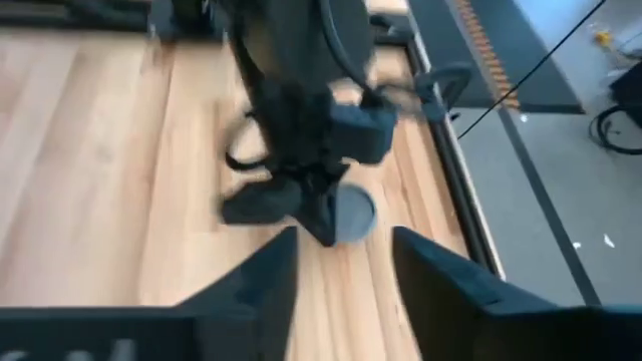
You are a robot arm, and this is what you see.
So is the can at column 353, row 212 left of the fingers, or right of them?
Right.
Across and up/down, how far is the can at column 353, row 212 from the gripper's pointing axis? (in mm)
The gripper should go 30mm right and 113mm down.
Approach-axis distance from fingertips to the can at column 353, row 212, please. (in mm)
The can at column 353, row 212 is 253mm ahead.
